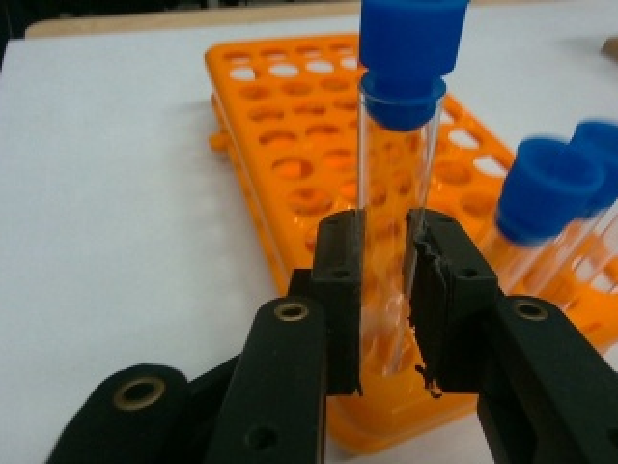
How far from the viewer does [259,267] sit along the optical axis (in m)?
0.208

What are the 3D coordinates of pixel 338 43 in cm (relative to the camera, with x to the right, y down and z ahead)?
(2.0, -12.6, 27.8)

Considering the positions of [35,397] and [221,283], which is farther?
[221,283]

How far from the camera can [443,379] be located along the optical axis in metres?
0.079

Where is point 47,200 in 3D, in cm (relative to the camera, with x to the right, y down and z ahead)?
(-14.0, -1.7, 23.7)

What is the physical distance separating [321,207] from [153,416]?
11.9 cm

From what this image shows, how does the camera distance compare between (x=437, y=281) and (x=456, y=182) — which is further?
(x=456, y=182)

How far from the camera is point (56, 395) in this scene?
0.164m

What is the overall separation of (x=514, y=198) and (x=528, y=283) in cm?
4.4

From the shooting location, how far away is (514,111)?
1.043 ft

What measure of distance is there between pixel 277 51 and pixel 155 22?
0.250 m

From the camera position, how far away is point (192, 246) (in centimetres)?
21.6

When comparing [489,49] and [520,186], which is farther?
[489,49]

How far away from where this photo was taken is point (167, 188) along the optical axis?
246mm

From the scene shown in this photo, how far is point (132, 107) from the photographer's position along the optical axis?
0.991 feet

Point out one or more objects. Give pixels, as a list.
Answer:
- blue-capped tube [396, 194]

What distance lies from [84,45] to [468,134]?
32.5 centimetres

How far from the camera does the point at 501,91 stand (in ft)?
1.115
